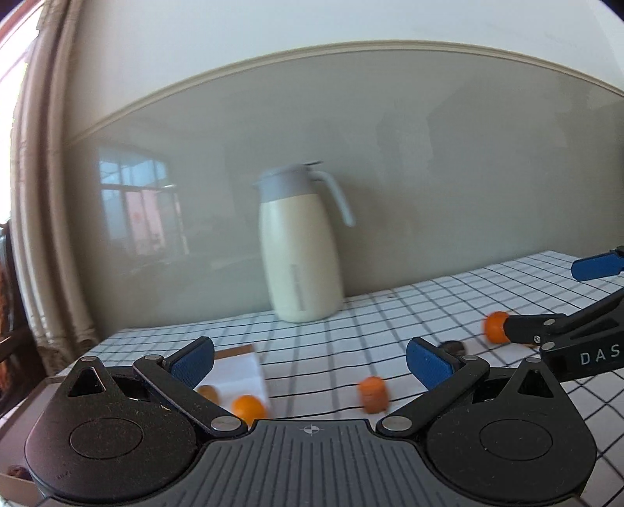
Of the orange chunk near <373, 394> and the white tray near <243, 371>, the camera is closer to the orange chunk.
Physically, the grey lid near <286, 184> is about 9.3 cm in length.
